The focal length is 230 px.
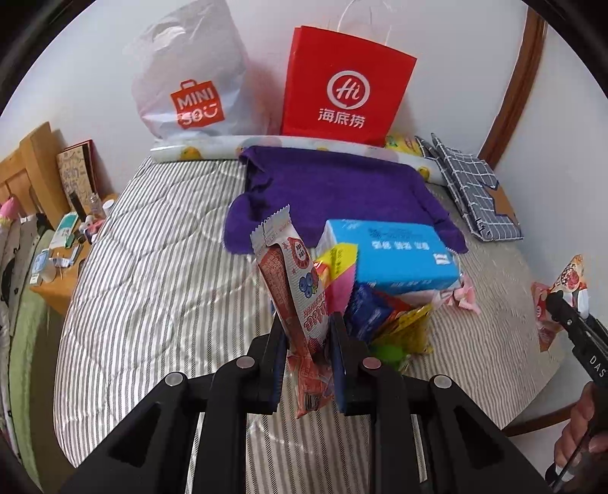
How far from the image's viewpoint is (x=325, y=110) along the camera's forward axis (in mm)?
397

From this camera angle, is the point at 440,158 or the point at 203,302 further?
the point at 440,158

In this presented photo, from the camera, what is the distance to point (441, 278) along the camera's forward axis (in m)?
0.235

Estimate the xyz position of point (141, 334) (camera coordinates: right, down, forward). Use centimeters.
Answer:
(-17.0, 7.8, 18.5)

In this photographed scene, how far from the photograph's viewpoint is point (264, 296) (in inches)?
9.64

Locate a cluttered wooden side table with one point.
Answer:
(65, 258)

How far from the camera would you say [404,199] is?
40.9 centimetres

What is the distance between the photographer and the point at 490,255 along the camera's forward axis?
37.9cm

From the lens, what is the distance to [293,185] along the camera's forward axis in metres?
0.371

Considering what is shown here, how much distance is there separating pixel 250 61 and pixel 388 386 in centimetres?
59.3

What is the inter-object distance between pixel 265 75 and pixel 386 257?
0.487 metres

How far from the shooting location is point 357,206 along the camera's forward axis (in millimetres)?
367

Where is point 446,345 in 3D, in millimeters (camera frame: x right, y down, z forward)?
(170, 107, 239)

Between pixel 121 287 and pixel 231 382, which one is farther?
pixel 121 287

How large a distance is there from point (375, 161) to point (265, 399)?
1.523ft

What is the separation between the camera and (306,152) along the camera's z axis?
1.305 feet

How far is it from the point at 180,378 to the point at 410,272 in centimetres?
22.1

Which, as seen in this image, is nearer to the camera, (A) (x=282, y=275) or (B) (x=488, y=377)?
(A) (x=282, y=275)

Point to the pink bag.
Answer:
(562, 289)
